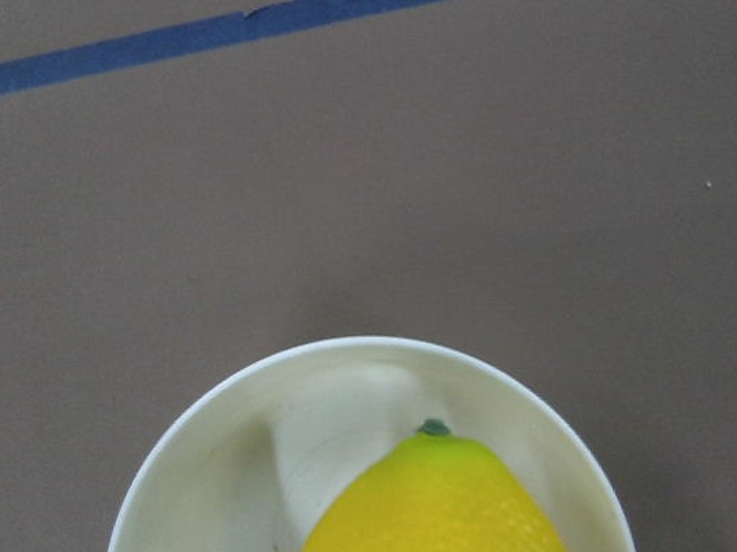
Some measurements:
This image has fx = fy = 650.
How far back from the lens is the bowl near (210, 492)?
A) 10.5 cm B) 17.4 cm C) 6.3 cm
B
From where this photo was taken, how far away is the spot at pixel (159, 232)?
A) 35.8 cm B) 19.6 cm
B
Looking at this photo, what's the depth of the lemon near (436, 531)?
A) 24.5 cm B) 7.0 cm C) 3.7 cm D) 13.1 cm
D
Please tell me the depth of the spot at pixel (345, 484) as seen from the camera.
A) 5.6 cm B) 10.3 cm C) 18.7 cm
C
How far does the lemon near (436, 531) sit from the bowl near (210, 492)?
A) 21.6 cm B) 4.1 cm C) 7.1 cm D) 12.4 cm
C
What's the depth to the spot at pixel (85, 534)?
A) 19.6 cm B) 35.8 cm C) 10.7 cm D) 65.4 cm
A
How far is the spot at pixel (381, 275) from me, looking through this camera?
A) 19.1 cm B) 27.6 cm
A
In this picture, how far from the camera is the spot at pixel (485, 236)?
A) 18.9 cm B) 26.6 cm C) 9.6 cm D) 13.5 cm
A
